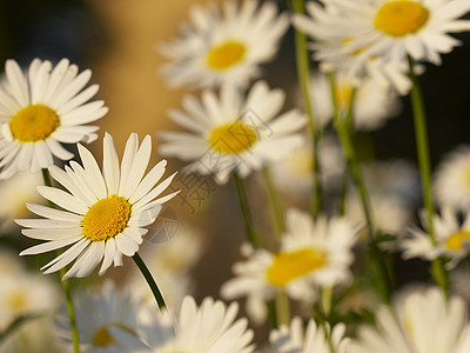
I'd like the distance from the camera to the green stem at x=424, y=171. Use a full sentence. The camera sees the green stem at x=424, y=171 at a depth of 30.0 cm.
